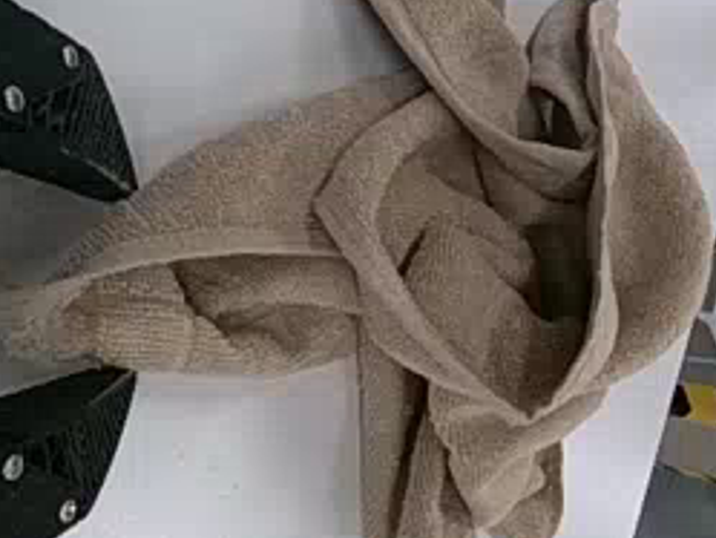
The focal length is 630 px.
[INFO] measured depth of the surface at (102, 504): 19 centimetres
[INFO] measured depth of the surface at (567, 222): 28 centimetres
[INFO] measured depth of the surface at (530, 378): 24 centimetres
